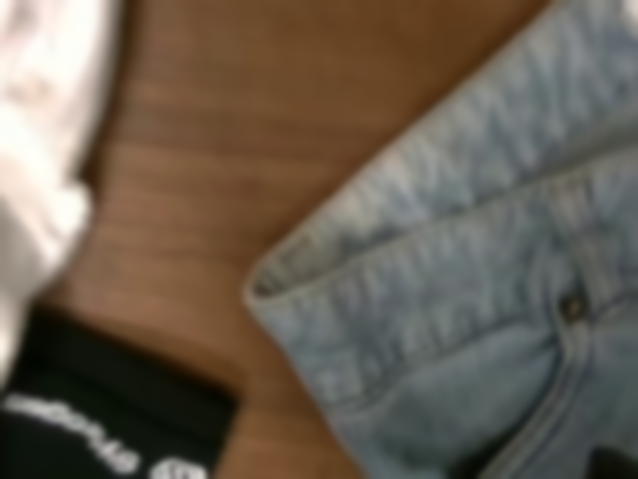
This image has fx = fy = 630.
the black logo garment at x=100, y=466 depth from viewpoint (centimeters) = 22
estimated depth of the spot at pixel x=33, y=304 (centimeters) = 21
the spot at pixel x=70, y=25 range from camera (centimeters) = 18
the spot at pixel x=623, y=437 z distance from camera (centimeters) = 25
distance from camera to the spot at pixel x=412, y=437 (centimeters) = 23
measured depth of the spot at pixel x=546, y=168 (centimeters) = 22
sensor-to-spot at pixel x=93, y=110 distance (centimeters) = 19
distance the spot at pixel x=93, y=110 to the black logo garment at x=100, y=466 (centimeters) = 12
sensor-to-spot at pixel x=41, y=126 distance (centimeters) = 18
